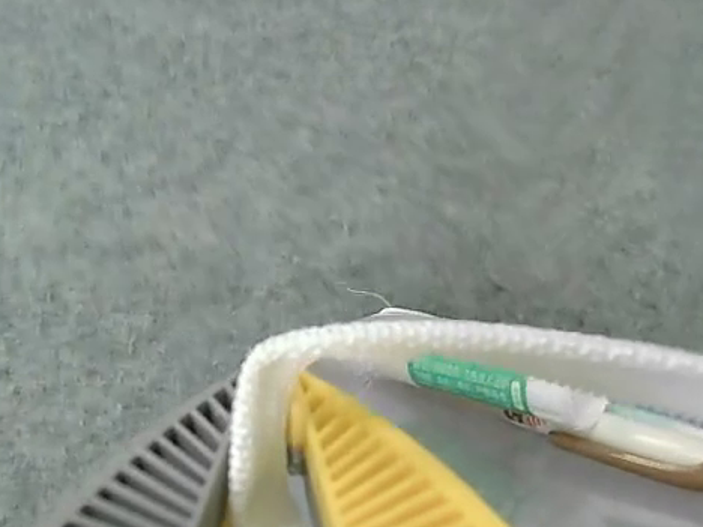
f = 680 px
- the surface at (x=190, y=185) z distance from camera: 375 millimetres
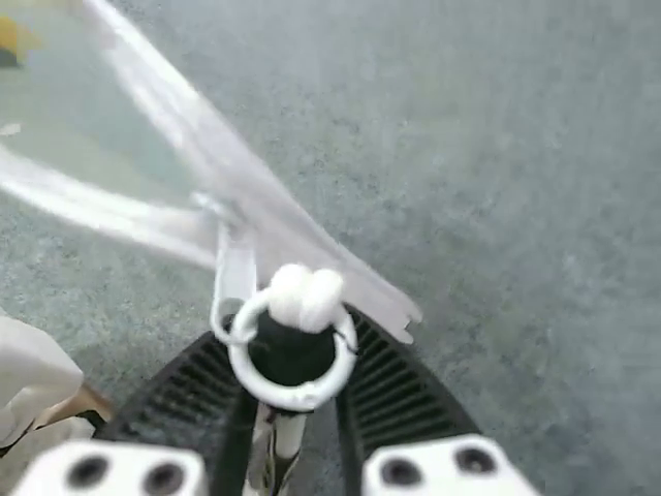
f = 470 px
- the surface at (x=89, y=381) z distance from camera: 278 millimetres
